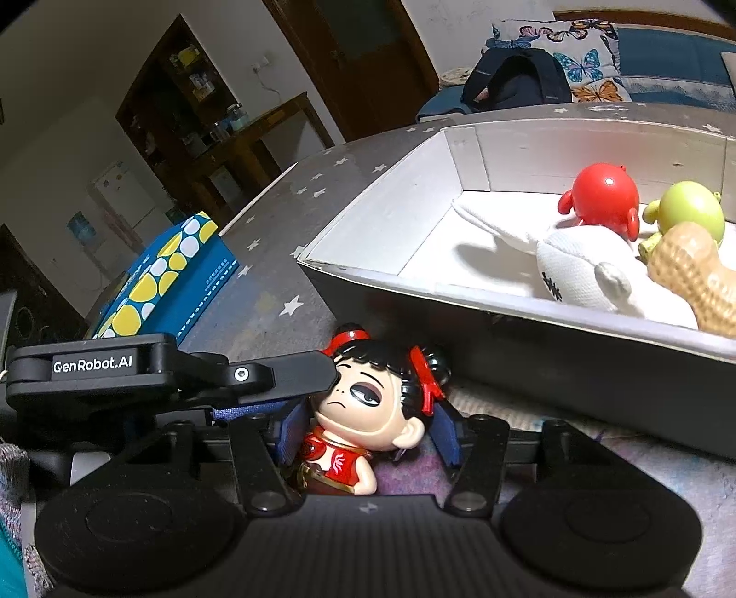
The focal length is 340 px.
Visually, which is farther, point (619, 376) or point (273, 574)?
point (619, 376)

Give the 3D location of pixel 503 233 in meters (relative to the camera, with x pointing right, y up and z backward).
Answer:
(0.077, 0.048, -0.180)

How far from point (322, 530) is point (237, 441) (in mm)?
40

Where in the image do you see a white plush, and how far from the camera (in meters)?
[579,272], 0.132 meters

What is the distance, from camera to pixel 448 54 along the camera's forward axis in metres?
1.493

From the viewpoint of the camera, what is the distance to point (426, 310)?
0.141m

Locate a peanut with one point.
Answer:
[690, 272]

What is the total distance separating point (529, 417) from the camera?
149 mm

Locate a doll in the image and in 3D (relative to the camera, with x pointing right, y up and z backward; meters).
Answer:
(368,400), at (0.000, -0.031, -0.129)

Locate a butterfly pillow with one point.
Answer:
(584, 60)

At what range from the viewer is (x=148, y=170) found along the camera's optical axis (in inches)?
140.11

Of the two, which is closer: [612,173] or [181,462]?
[181,462]

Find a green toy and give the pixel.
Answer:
[690,212]

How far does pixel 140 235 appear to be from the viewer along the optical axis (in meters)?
3.433

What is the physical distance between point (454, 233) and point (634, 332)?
0.205 metres

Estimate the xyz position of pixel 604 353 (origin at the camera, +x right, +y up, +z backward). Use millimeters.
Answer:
(77, -12, -91)

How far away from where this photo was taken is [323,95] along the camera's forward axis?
2.087 m

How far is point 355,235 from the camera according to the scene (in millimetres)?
227

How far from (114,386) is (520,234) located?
7.91 inches

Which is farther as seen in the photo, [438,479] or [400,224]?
[400,224]

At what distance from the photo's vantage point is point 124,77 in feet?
8.000

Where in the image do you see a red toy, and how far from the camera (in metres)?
(603,193), 0.163 metres

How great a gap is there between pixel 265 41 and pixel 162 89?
1.903 metres
